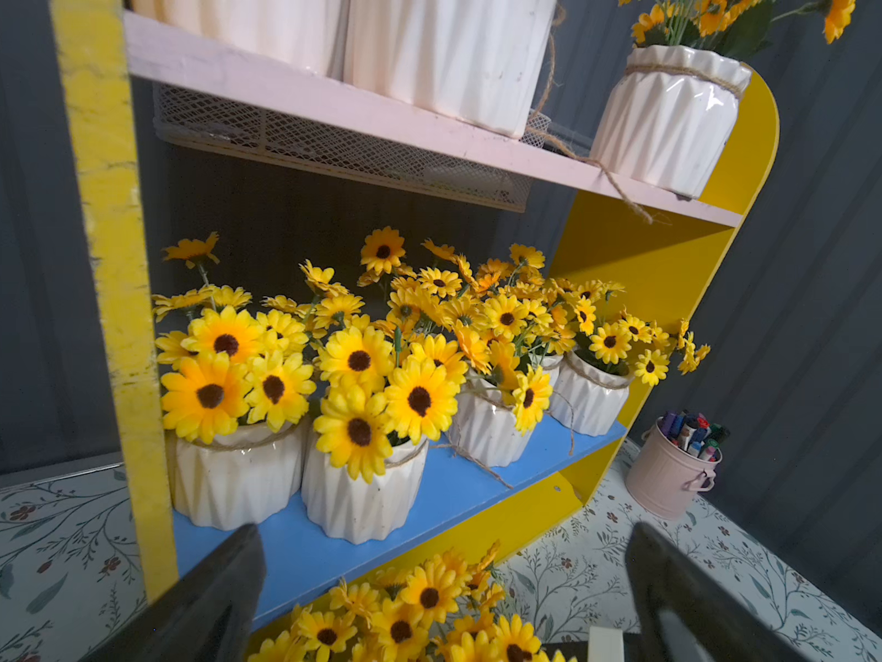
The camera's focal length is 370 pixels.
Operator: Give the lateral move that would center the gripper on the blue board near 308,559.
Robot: 91 millimeters left
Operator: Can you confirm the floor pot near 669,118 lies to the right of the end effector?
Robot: yes
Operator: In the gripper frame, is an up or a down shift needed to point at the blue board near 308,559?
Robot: down
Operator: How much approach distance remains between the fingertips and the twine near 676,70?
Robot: 236 millimeters
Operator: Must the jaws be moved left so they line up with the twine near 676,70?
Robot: no
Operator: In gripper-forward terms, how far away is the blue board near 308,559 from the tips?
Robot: 96 millimeters
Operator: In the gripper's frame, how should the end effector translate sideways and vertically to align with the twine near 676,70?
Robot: 158 millimeters right, 122 millimeters up
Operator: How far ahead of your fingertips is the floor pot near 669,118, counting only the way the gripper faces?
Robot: 228 millimeters
